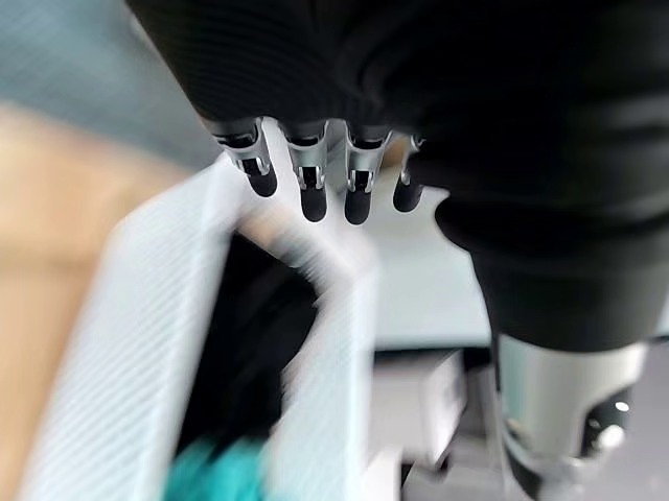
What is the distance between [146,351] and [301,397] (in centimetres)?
18.4

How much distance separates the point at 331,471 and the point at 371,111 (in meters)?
0.34

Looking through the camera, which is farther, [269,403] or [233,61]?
[269,403]

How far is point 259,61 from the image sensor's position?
0.06 metres

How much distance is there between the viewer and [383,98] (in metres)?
0.06

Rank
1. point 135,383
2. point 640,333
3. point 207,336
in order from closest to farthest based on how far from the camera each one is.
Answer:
1. point 640,333
2. point 135,383
3. point 207,336

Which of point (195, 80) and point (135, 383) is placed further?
point (135, 383)

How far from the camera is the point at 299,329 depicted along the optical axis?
0.33 m

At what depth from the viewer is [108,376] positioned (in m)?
0.20

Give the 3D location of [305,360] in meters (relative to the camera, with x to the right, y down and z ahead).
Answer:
(-0.037, 0.096, 0.341)

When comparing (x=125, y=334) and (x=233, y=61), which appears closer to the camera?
(x=233, y=61)

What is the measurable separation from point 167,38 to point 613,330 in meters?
0.10

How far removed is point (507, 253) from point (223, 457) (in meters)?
0.31

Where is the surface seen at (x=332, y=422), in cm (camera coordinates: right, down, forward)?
(-0.8, 15.3, 32.6)

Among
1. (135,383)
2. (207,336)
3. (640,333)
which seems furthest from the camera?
(207,336)

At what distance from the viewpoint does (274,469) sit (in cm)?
33.7

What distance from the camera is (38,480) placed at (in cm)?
20.3

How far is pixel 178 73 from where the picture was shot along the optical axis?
0.239 ft

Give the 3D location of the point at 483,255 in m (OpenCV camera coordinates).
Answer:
(0.028, -0.003, 0.065)

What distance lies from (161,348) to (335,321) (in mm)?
178

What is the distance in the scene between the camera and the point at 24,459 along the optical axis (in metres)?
0.20

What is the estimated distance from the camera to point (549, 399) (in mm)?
72

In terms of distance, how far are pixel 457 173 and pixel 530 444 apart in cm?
6.8
